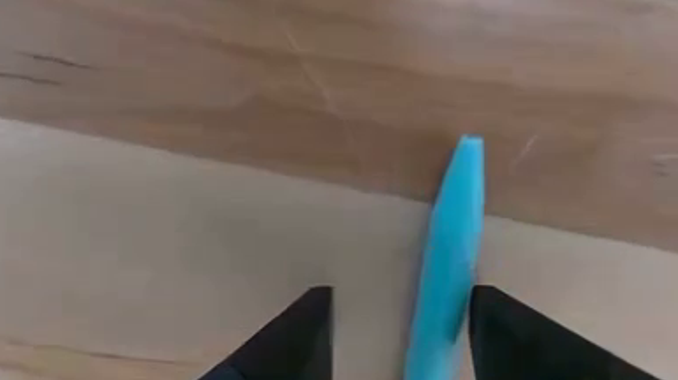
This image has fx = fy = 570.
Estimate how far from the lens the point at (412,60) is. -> approx. 3.9 in
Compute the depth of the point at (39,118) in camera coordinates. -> approx. 3.9 in
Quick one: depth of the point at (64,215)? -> approx. 4.2 in
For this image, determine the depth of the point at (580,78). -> approx. 4.1 in
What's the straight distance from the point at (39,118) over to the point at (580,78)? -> approx. 3.8 in
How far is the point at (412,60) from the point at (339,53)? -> approx. 0.5 in
